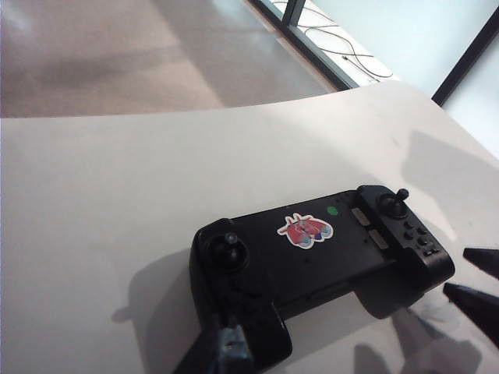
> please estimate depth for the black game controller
~25.2 centimeters
